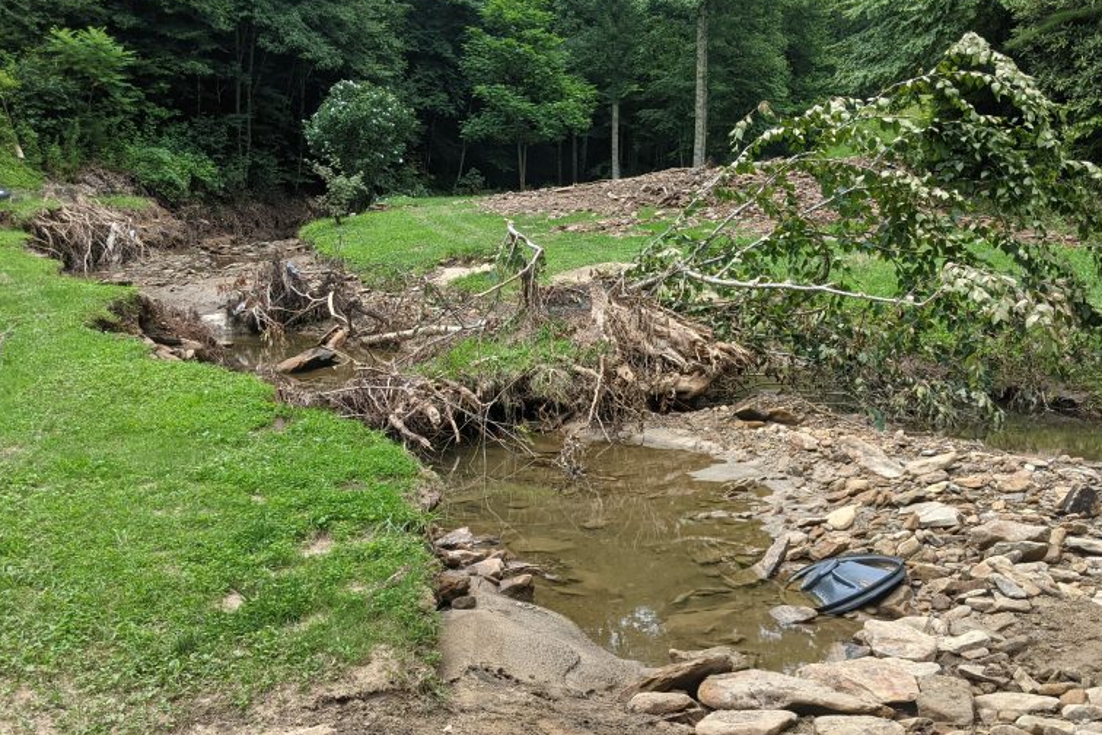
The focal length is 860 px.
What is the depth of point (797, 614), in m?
4.836
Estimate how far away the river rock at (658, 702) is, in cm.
379.5
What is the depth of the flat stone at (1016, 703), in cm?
363.5
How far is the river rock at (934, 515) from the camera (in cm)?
551.2
